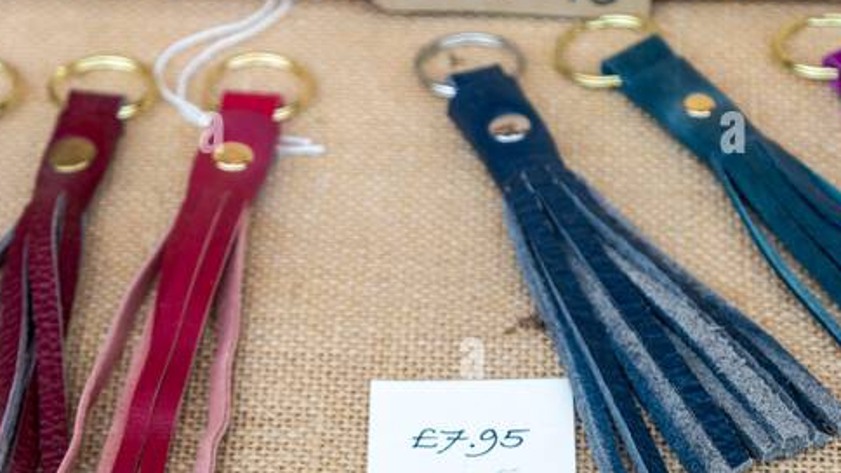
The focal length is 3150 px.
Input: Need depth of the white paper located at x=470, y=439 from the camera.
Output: approx. 26.8 in
